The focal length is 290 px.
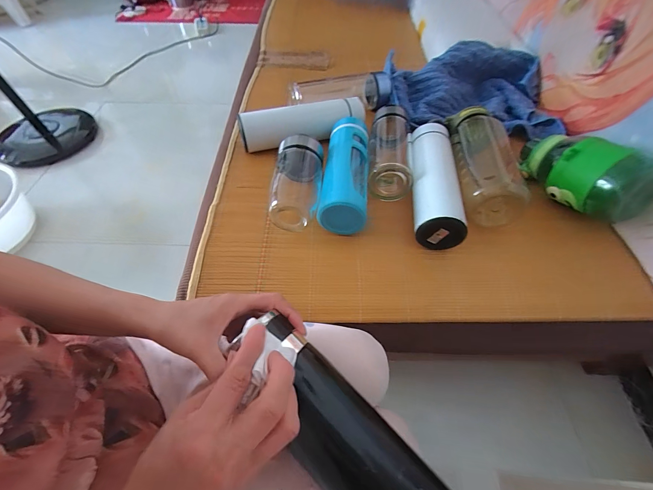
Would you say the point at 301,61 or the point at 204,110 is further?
the point at 204,110

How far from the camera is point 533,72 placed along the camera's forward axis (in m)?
0.583

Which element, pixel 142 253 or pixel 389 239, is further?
pixel 142 253

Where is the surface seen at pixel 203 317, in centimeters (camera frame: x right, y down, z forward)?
(-10.9, 6.5, 26.1)

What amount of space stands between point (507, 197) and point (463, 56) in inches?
15.20

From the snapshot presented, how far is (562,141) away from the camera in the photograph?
440 millimetres

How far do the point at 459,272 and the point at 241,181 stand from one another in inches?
14.39

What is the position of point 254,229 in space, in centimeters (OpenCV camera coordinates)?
(-10.5, -2.2, 42.4)

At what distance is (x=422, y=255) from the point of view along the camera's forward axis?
15.97 inches

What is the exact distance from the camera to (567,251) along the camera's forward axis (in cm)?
41.3

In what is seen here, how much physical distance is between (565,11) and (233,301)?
76.7 cm

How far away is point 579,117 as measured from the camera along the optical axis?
0.502 meters

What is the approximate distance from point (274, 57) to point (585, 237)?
0.760 m

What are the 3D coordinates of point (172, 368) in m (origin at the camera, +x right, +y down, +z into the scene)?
(-0.178, 0.143, 0.339)

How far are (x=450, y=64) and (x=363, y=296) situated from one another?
525 mm

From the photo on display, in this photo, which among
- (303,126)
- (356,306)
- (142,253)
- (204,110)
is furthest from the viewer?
(204,110)

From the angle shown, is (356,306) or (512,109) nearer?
(356,306)

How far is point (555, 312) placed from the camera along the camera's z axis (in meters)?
0.370

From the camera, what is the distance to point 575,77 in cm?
50.5

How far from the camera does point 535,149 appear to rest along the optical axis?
0.466 m

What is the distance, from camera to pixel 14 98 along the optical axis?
39.95 inches

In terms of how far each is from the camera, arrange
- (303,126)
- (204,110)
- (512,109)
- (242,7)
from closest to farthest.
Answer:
(303,126) → (512,109) → (204,110) → (242,7)

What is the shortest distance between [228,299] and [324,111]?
0.381 metres
